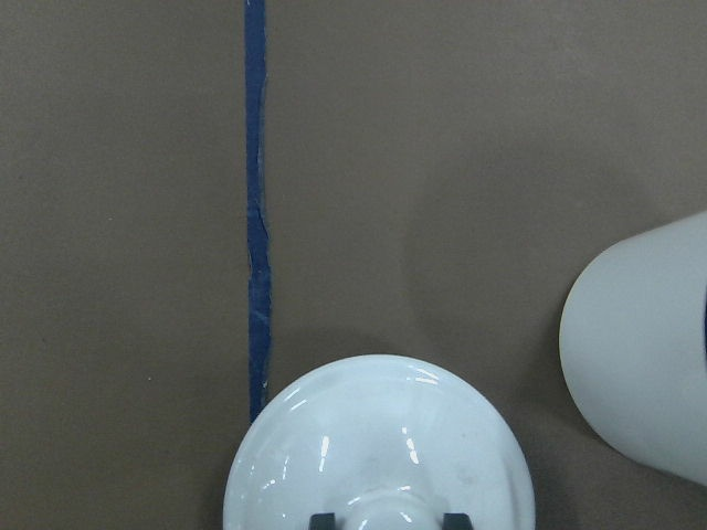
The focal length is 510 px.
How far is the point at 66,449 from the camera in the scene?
204 mm

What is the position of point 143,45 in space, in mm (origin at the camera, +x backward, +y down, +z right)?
(-230, -100, -95)

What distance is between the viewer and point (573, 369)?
20.2 centimetres

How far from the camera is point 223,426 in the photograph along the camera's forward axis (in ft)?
0.683

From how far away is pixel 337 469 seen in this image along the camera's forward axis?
177 mm

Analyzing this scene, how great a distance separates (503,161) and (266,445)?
0.156 meters

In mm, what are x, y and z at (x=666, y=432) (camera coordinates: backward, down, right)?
(-154, 50, 94)

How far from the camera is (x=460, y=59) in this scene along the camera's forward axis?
236mm

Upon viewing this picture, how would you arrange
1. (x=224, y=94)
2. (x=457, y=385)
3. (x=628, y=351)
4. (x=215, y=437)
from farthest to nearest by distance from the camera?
1. (x=224, y=94)
2. (x=215, y=437)
3. (x=457, y=385)
4. (x=628, y=351)

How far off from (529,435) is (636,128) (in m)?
0.147

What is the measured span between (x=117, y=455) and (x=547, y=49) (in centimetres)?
25.8

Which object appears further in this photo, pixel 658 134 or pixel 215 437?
pixel 658 134

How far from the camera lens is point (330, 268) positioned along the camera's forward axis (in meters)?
0.220

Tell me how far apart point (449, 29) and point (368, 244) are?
0.357 ft

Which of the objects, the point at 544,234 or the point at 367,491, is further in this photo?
the point at 544,234

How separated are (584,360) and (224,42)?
8.01 inches

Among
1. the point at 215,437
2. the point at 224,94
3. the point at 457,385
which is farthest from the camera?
the point at 224,94

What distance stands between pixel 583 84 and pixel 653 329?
5.33 inches

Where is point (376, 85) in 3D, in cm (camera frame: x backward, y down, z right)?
(-23.2, -8.2, 1.0)

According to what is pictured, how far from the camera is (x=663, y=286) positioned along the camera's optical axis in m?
0.152

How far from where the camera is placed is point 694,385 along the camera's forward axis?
13.4cm

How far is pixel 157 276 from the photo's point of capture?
0.215m
